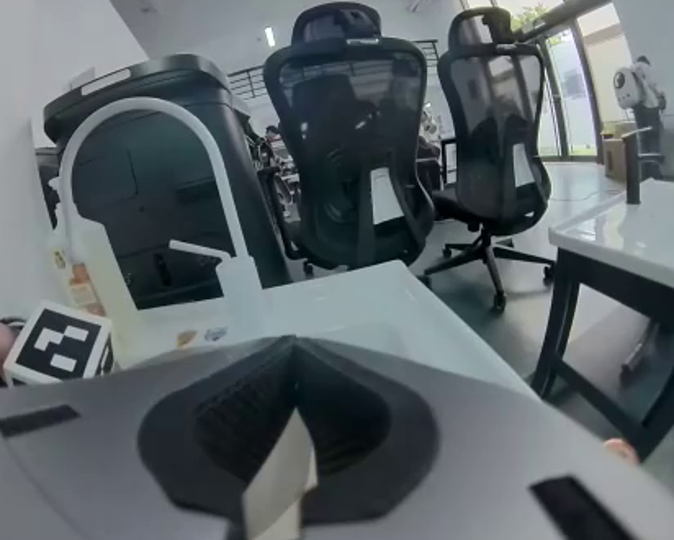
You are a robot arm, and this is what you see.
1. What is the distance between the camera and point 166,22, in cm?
250.1 centimeters
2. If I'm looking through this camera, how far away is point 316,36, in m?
0.487 meters
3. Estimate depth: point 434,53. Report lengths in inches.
165.1 inches
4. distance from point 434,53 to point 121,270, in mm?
6738 millimeters
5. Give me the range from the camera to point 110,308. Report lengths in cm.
30.9 centimeters
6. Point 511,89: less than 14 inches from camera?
No
